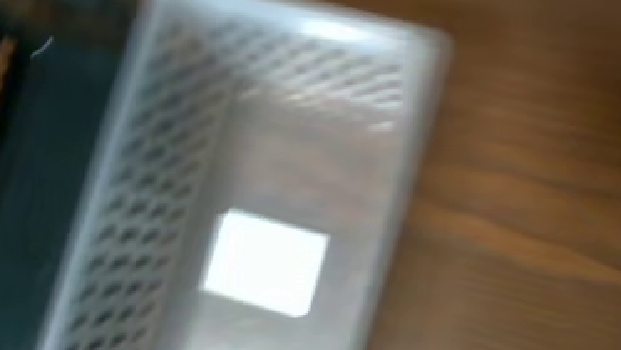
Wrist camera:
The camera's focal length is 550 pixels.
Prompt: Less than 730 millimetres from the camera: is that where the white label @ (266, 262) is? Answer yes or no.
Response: Yes

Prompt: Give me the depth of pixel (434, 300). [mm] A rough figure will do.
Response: 284

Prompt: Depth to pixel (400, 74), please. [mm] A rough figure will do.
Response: 302

